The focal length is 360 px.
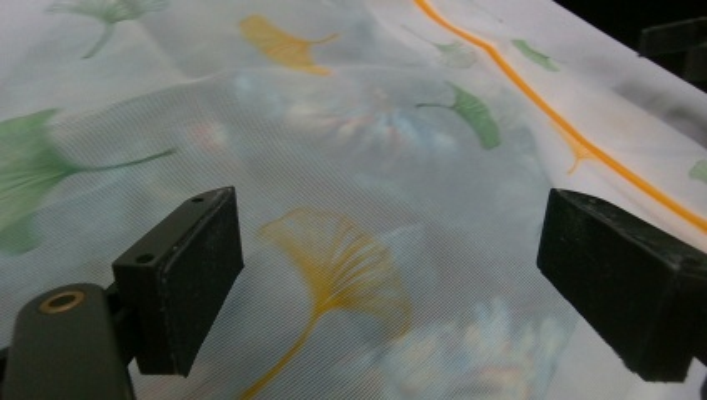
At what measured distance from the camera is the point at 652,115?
1.053 ft

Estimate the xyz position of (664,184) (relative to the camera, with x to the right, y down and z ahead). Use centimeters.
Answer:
(22.5, -1.2, 26.0)

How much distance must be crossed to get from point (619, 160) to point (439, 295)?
21.7 centimetres

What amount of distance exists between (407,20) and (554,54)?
0.158 m

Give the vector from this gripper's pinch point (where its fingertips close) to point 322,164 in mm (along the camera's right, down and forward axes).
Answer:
(-22, -16, 33)

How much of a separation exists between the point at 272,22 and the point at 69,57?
0.102m

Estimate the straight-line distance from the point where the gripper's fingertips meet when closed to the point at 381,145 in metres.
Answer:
0.061

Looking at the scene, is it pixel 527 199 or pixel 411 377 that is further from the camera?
pixel 527 199

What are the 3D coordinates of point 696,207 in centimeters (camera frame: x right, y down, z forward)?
(23.8, 0.5, 24.9)

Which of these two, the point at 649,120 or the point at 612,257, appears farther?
the point at 649,120

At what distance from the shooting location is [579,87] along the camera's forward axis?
12.50 inches

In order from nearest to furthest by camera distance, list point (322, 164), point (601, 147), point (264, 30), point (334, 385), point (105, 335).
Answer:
1. point (105, 335)
2. point (334, 385)
3. point (322, 164)
4. point (264, 30)
5. point (601, 147)

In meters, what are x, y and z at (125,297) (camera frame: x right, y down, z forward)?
(-0.041, 0.018, 0.065)

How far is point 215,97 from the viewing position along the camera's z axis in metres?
0.149

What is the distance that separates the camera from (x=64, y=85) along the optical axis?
157mm

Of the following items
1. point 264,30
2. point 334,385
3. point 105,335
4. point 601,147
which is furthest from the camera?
point 601,147

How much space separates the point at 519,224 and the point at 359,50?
0.138 m

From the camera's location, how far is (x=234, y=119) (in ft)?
0.473

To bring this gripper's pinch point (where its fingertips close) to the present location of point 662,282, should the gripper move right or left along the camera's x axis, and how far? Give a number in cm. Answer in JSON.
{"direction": "right", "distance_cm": 4.5}

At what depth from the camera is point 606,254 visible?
2.97 inches

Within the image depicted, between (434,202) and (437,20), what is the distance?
22.8 cm

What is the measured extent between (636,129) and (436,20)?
0.192 m

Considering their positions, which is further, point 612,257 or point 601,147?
point 601,147

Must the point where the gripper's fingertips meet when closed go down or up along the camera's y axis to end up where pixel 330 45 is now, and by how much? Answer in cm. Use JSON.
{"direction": "up", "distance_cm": 9.3}

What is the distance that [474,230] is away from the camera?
163 millimetres

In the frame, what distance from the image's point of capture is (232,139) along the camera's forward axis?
0.474ft

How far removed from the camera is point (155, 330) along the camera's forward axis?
69mm
